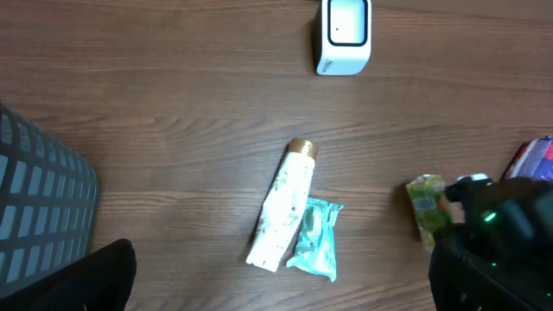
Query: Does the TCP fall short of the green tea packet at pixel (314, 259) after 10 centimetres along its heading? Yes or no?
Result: Yes.
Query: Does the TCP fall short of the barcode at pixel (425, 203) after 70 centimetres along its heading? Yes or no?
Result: No.
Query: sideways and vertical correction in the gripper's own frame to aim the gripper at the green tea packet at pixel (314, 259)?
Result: You'd move 5.4 centimetres to the right and 25.6 centimetres down.
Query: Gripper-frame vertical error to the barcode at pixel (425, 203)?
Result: The gripper's vertical error to the barcode at pixel (425, 203), expressed in its own frame, is 18.4 centimetres down.
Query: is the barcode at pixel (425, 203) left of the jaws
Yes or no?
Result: No.
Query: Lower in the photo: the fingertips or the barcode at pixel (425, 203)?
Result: In the photo, the fingertips appear lower than the barcode at pixel (425, 203).
